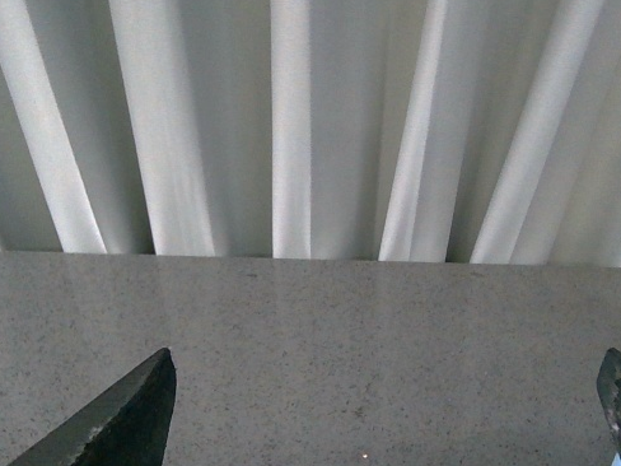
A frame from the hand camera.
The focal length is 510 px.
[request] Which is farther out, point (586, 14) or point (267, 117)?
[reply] point (267, 117)
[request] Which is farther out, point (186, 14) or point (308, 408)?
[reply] point (186, 14)
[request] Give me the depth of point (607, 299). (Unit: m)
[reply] 0.584
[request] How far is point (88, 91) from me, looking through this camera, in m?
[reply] 0.570
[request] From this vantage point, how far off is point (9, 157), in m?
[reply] 0.637
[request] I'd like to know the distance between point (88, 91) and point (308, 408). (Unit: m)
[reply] 0.411
